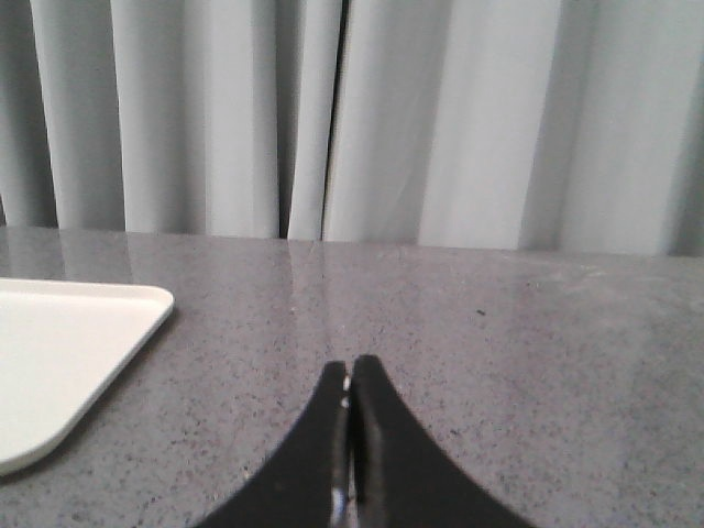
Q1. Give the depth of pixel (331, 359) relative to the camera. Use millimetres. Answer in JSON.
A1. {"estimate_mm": 385}

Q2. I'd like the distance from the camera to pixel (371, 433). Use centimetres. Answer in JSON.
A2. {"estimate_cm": 8.3}

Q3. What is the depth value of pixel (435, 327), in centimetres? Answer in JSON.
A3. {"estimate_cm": 43.9}

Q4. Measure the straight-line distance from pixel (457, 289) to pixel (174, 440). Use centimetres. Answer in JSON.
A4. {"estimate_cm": 30.5}

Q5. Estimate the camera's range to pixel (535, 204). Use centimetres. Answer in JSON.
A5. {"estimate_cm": 64.0}

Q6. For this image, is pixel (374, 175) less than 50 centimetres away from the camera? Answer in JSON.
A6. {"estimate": false}

